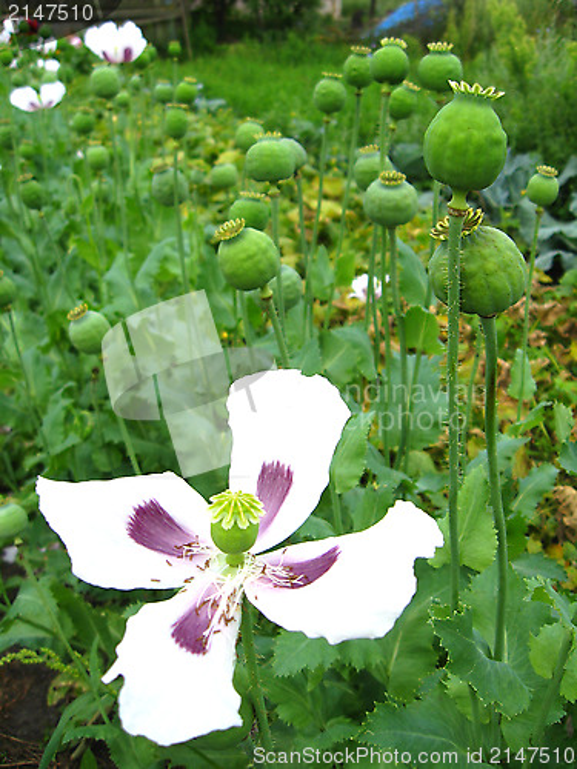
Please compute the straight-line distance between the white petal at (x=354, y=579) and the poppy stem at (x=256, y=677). It comes to 6.7cm.
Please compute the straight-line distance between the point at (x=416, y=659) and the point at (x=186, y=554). It comes to 16.8cm.
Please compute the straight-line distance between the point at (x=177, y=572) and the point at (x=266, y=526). It comes to 4.1cm.
